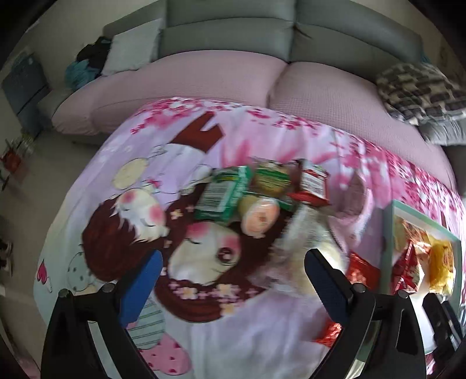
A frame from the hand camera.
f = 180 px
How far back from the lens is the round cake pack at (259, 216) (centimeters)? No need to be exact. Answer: 19 cm, roughly.
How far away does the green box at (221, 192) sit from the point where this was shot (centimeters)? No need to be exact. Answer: Depth: 20 cm.
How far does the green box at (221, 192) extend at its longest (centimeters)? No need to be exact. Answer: Somewhere around 7 cm.
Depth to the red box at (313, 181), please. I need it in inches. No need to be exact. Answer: 8 in.
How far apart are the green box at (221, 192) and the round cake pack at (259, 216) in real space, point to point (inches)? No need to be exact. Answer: Somewhere around 2 in.
